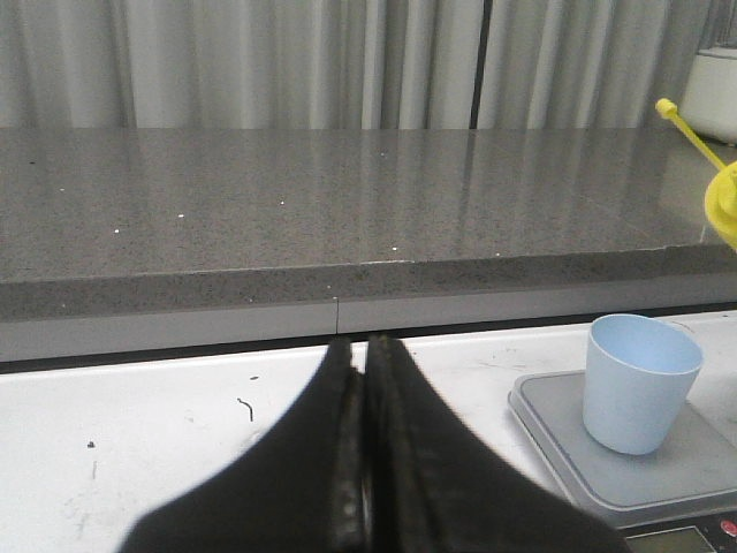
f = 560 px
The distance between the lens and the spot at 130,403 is 50.7 centimeters.
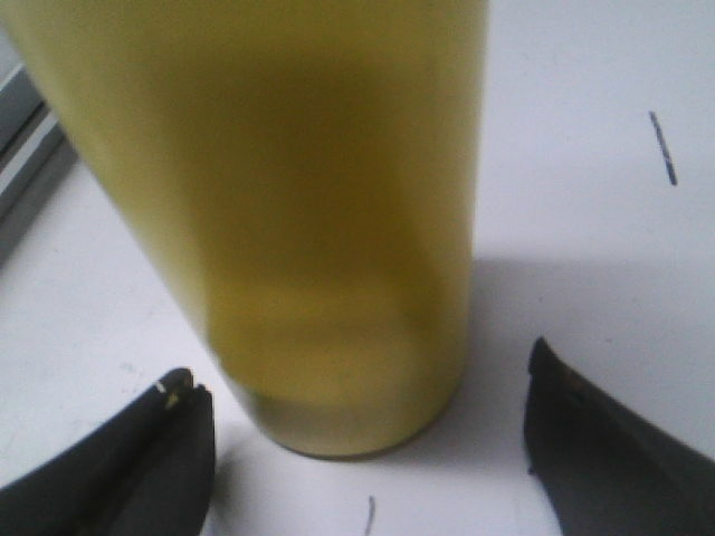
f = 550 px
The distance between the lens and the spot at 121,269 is 17.7 centimeters.
